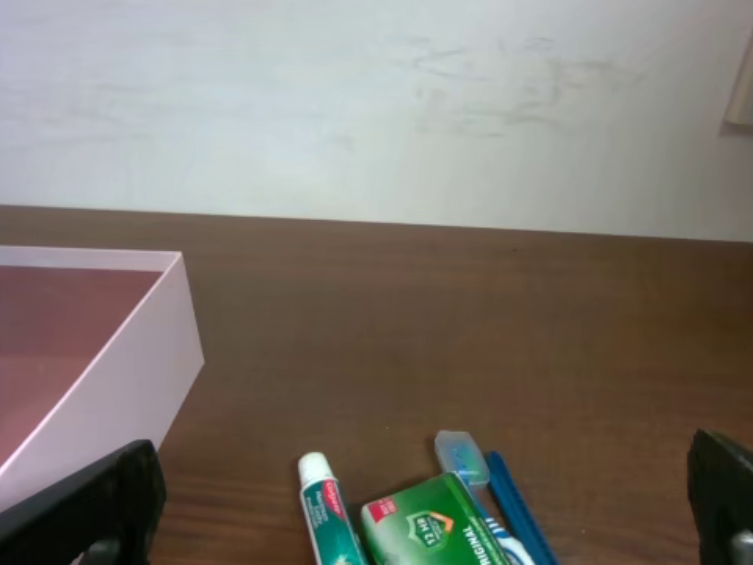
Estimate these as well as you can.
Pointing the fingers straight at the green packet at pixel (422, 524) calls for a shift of 0.7 cm right and 13.4 cm down.
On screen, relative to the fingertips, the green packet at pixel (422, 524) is lower.
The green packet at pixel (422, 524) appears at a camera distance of 24.0 cm.
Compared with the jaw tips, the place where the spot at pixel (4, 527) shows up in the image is lower.
